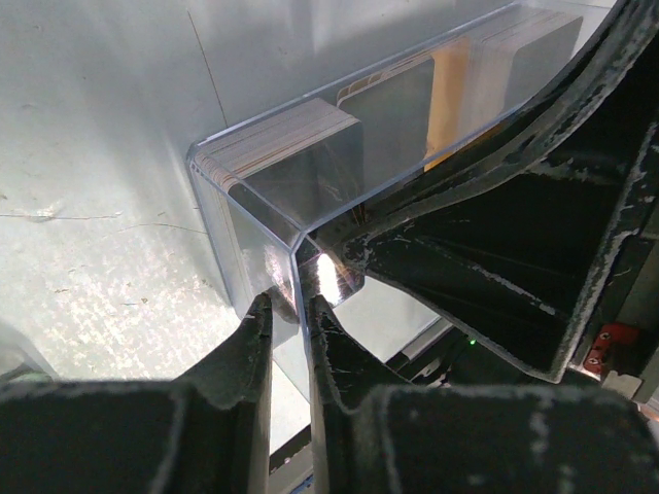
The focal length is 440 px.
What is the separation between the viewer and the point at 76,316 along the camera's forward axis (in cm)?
14.8

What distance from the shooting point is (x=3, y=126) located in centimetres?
10.6

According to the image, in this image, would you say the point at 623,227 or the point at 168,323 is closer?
the point at 623,227

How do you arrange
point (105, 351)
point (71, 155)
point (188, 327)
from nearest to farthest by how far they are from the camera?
point (71, 155) → point (105, 351) → point (188, 327)

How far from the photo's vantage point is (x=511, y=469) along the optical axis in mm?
31

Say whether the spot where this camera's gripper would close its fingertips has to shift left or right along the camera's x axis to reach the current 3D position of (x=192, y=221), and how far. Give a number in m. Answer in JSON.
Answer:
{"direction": "left", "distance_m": 0.039}

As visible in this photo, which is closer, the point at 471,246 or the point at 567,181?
the point at 567,181

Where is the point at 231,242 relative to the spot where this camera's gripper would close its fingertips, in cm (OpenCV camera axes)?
(-2.5, -2.1, 1.7)

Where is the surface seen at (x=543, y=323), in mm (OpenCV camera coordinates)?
(59, 21, 128)

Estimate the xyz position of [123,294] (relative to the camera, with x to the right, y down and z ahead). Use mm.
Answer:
(-76, 18, 157)

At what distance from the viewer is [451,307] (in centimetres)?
14.4

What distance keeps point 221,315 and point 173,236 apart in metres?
0.054

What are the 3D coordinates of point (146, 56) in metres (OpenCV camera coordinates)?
(-0.052, -0.054, 0.122)

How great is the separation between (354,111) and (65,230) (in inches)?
4.28

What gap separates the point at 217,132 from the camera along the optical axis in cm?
14.9

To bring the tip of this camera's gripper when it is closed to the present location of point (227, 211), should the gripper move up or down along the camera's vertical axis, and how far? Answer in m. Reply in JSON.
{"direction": "up", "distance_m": 0.031}

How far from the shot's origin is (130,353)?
174 mm

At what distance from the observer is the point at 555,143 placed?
0.310ft

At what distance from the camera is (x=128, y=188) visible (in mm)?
138

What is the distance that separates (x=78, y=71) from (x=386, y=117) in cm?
11.2

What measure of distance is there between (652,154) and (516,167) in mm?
25

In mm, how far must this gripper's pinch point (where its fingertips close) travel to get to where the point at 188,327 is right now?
65

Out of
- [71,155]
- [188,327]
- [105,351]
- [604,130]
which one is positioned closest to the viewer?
[604,130]

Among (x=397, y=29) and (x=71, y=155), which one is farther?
(x=397, y=29)

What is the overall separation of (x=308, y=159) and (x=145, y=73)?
5.4cm

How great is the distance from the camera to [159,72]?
12.6 centimetres

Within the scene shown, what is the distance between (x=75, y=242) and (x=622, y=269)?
0.491 feet
